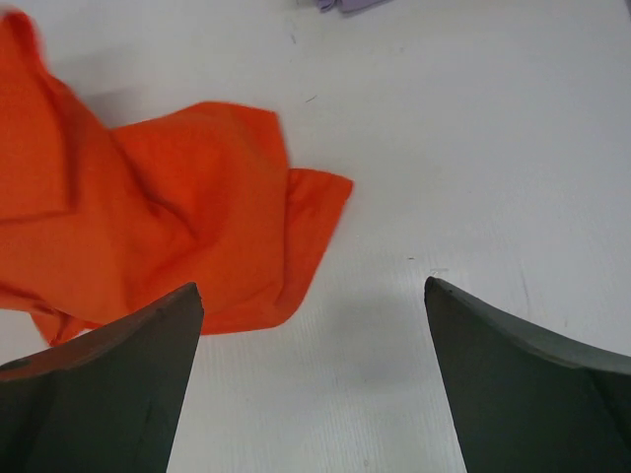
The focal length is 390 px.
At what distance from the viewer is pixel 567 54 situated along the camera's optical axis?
33.5 cm

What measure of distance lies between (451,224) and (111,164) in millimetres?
288

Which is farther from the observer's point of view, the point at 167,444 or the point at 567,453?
the point at 167,444

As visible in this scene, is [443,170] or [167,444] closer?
[167,444]

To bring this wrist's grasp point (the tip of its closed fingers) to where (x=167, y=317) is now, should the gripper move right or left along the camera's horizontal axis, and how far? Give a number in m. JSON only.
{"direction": "left", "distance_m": 0.043}

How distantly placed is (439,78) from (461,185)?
0.338 feet

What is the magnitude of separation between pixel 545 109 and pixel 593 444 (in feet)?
1.12

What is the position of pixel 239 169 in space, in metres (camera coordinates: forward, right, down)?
(0.313, -0.063, -0.057)

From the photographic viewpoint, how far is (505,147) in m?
0.33

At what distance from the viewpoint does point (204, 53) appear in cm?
38.7

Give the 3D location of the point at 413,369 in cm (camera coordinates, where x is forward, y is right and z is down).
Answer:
(31.4, 8.0, 10.7)

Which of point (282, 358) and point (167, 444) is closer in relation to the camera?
point (167, 444)

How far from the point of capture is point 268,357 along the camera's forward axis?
1.085 feet

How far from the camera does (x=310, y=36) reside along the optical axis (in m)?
0.37

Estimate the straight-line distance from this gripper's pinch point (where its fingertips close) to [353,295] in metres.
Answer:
0.18

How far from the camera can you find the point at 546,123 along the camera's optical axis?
32.8cm

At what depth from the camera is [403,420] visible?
30.9cm

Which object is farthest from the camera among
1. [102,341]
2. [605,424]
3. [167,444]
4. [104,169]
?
[104,169]

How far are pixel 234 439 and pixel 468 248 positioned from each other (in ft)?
0.84

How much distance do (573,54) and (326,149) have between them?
0.23 m

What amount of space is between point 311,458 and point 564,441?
29.1 centimetres

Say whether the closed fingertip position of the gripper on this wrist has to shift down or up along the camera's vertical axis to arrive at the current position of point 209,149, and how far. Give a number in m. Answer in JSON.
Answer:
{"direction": "up", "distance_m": 0.094}

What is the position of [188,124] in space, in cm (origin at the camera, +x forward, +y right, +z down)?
(32.7, -10.8, -9.8)

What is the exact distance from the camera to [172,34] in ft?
1.30

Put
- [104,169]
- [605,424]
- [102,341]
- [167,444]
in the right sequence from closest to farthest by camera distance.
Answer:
1. [605,424]
2. [102,341]
3. [167,444]
4. [104,169]

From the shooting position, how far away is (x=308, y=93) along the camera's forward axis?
36.4 cm

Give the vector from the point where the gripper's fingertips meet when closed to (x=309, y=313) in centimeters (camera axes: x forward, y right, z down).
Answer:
(18.2, -0.5, 4.7)
